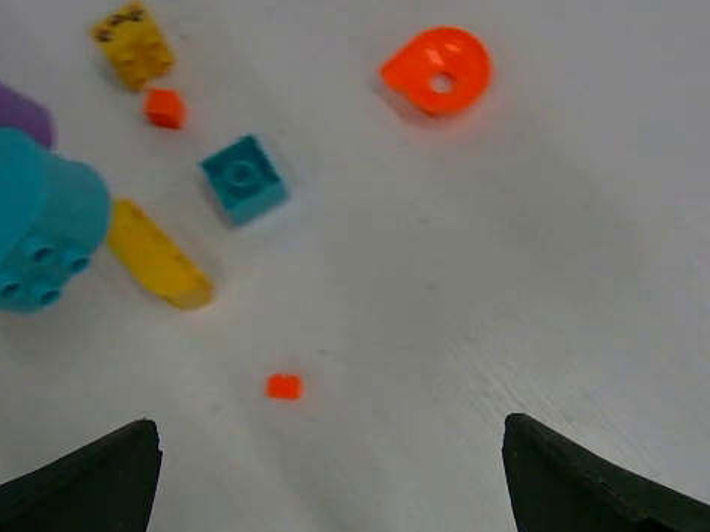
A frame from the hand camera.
Query: Explaining to a person looking back at the camera: is the tiny orange block located at (165, 109) on their left or right relative to the teal lego located at (14, 217)?
1. left 2. right
Result: 1. left
Query: Relative to the tiny orange block located at (165, 109), is a leftward gripper move in the camera view a move toward or away from it?
1. toward 2. away from
Result: 1. toward
Query: Would it be correct to say the teal lego located at (14, 217) sits farther from the lens than the tiny orange block located at (165, 109)?
1. no 2. yes
Result: 1. no
Query: For someone standing in front of the camera and facing it, is the teal lego located at (14, 217) to their right or left?
1. left 2. right
Result: 2. right
Query: If this image loads line by line from the top down, which of the teal lego located at (14, 217) or the tiny orange block located at (165, 109) appears on screen first?
1. the tiny orange block 2. the teal lego
Result: 1. the tiny orange block
